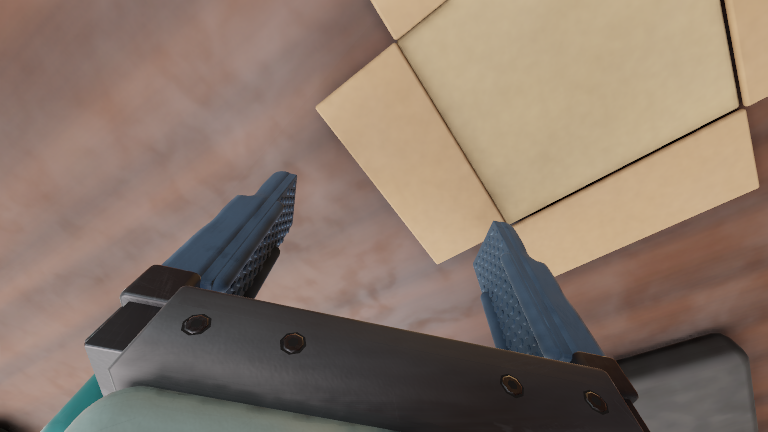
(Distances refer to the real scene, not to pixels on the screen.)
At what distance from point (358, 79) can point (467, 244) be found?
0.11 meters

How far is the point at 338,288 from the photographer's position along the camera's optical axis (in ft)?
0.73

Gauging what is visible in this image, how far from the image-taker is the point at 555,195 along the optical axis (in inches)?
6.94

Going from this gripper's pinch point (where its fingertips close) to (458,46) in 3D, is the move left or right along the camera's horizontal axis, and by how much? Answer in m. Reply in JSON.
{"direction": "right", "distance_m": 0.031}

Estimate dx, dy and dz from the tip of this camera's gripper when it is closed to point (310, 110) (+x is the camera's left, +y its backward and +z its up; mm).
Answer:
(42, -9, 58)

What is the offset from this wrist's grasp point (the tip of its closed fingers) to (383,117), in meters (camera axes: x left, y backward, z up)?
(0.004, -0.004, 0.053)

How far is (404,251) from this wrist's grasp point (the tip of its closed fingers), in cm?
5.5

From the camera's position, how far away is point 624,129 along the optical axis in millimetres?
157

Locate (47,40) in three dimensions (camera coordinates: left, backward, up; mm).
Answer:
(166, -153, 86)

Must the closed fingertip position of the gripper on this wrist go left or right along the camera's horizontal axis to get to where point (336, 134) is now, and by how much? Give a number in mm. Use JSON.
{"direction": "left", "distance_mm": 28}

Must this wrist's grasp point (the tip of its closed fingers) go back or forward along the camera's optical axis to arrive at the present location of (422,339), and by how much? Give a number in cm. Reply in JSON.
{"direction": "back", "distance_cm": 8.8}

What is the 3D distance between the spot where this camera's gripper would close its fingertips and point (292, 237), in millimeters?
81

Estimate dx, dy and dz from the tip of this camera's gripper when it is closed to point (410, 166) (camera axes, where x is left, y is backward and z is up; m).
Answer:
(-0.011, -0.015, 0.030)

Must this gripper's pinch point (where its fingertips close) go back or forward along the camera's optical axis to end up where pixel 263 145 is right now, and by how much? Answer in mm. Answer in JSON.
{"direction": "forward", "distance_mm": 20}

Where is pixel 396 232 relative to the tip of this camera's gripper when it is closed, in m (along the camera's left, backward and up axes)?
(-0.005, -0.043, -0.008)

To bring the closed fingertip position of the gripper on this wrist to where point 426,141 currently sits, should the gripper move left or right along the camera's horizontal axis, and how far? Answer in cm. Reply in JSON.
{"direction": "right", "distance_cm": 1.9}

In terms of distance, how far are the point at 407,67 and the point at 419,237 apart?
95 mm

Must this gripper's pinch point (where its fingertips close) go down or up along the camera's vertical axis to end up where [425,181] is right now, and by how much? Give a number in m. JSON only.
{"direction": "up", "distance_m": 0.022}

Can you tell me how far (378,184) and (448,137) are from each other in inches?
1.79

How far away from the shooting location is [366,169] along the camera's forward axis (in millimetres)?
171
